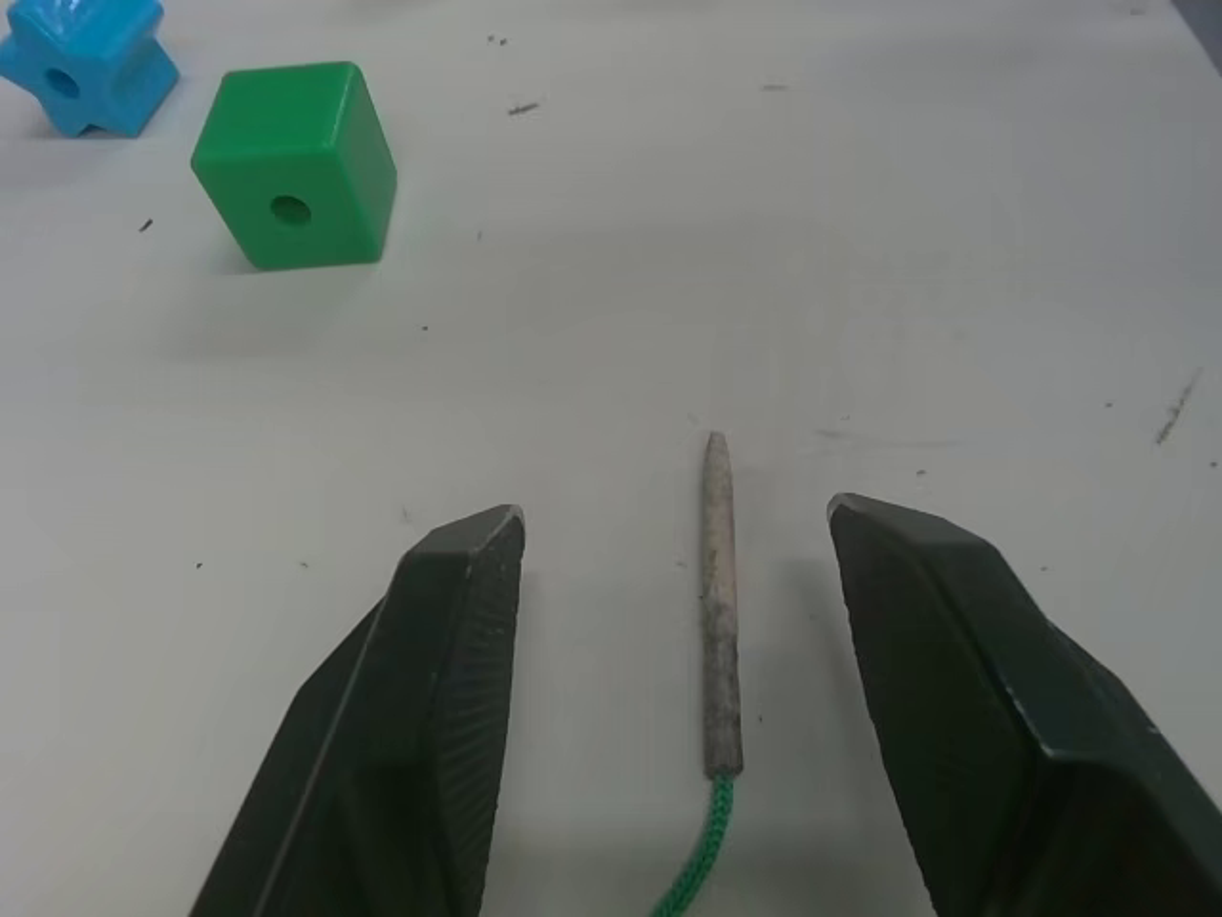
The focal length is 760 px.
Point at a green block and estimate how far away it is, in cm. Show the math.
Position in the image: (294, 167)
Edge pixels: (285, 68), (302, 266)
Apparent size = √((302 - 285)² + (266 - 68)²) = 199 px
Physical size ≈ 3.9 cm
Depth = focal length × physical size / apparent size = 760 × 3.9 / 199 = 14.9 cm
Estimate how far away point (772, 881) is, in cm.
9.1
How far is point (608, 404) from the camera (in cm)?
13.5
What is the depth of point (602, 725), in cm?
10.4
